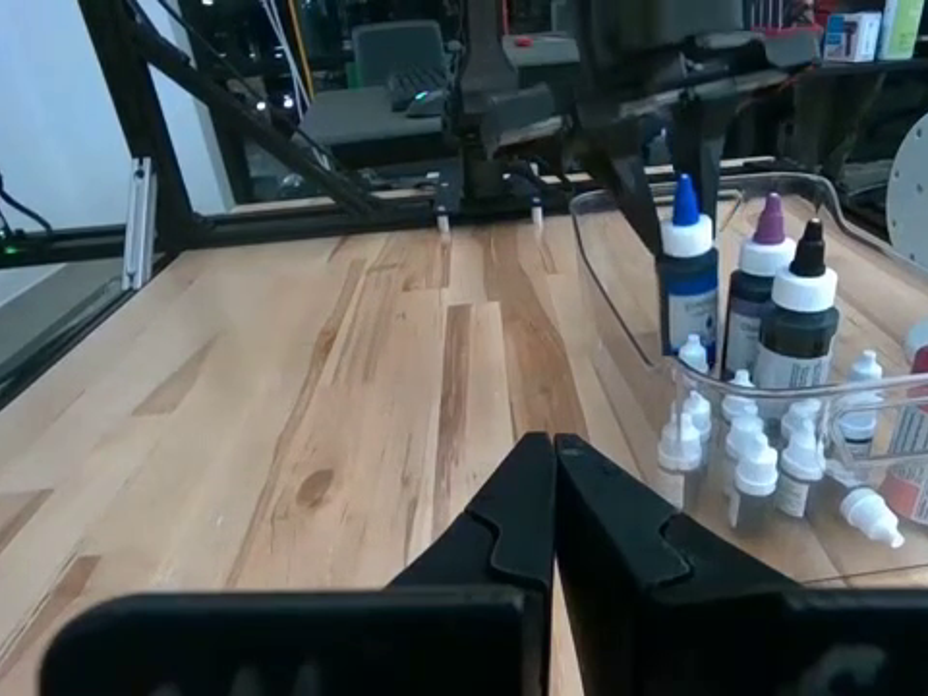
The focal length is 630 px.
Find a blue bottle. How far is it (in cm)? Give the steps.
Position in the image: (687, 267)
Edge pixels: (687, 174), (687, 337)
Size in pixels = 337 - 174 = 163 px
Actual size ≈ 8.8 cm
Distance from the camera = focal length × actual size / size in pixels = 630 × 8.8 / 163 = 34.0 cm
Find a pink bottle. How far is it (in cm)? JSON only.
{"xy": [927, 490], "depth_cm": 25.9}
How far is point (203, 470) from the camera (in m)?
0.363
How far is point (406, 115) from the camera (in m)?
1.153
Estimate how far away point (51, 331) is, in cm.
56.1
